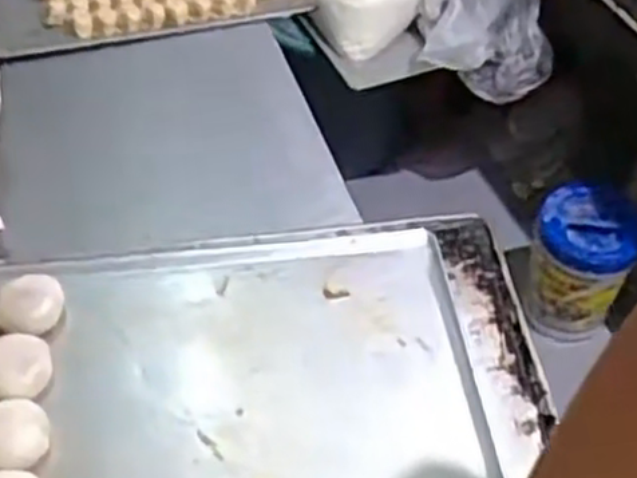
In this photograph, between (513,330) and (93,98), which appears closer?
(513,330)

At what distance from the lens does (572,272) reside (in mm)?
1611

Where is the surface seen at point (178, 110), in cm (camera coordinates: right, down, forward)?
(-13.6, -12.5, 88.7)

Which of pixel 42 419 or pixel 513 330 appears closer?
pixel 42 419

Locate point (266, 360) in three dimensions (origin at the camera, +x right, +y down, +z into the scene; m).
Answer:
(-0.038, 0.088, 0.672)

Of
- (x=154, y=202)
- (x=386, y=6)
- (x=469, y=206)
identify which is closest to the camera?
(x=154, y=202)

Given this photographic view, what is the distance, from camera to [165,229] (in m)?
0.773

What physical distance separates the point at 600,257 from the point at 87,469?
1178mm

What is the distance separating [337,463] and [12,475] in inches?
8.21

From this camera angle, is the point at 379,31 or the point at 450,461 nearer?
the point at 450,461

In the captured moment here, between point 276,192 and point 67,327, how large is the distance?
237mm

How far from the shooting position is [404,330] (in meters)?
0.688

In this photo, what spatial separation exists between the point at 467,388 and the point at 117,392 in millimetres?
246

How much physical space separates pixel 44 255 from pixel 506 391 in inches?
14.69

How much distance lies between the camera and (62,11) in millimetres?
940

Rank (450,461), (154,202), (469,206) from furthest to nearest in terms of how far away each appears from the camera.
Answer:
(469,206) → (154,202) → (450,461)

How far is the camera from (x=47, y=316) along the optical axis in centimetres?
67.7

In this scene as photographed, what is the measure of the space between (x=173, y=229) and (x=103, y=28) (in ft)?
0.908

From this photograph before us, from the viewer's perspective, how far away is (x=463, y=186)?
1.987 m

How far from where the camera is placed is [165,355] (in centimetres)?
67.3

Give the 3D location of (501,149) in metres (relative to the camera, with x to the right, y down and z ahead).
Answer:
(0.385, -0.191, 1.988)

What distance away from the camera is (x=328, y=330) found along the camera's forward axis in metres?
0.691

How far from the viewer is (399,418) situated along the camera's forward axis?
63.9cm
